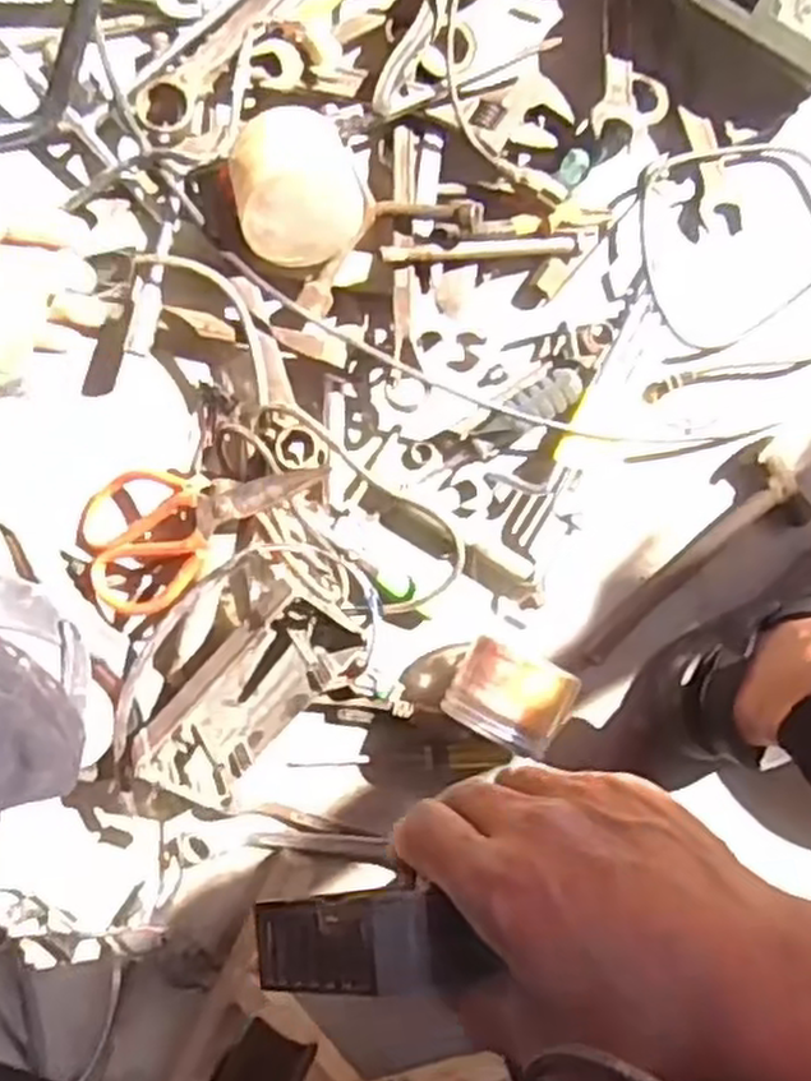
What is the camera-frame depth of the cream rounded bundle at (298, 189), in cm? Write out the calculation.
Edge pixels: (298, 106), (298, 271)
Physical size parallel to the image plane ≈ 11.3 cm
Apparent size = 271 − 106 = 165 px
Focal length ≈ 940 px
Distance from the camera = focal length × physical size / apparent size = 940 × 11.3 / 165 = 64.4 cm
